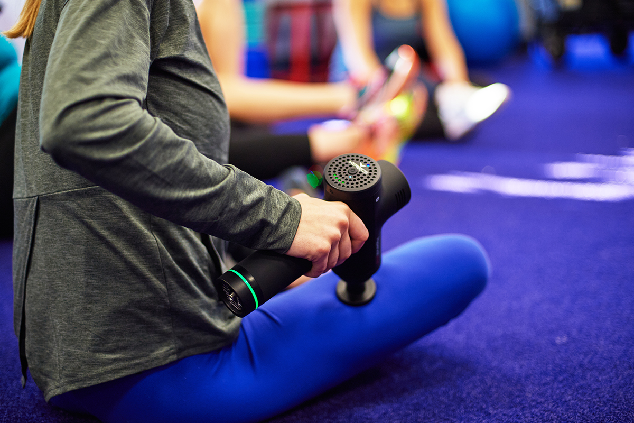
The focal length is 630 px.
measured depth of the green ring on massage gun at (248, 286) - 23.8 inches
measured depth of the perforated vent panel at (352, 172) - 25.7 inches
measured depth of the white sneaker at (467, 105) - 78.1 inches
